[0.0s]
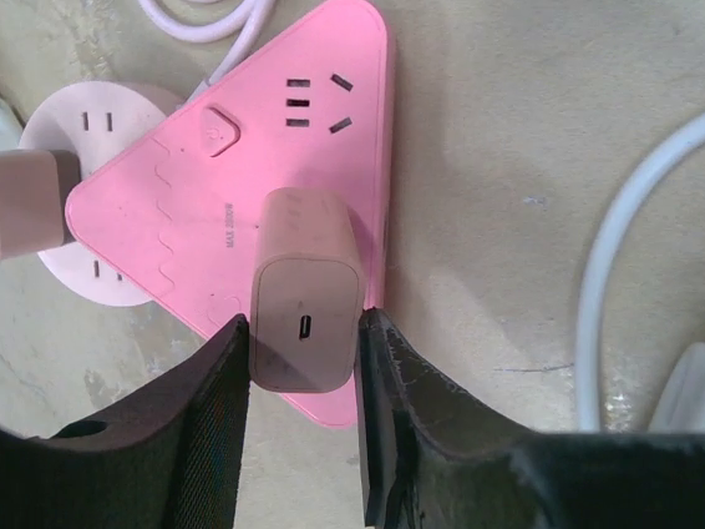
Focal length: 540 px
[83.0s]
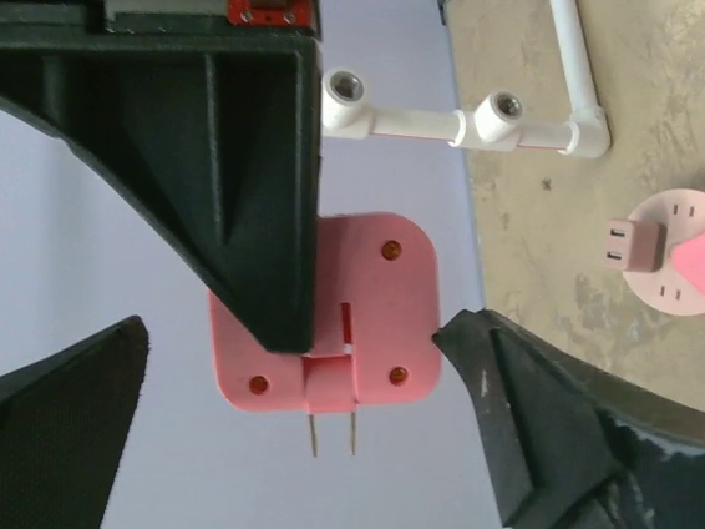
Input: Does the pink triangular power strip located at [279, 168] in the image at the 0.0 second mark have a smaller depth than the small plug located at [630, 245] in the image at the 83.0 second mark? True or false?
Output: True.
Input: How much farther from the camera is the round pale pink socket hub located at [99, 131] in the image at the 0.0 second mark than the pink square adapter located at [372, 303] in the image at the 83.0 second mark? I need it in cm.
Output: 8.3 cm.
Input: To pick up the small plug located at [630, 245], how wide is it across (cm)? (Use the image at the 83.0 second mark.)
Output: 4.4 cm.
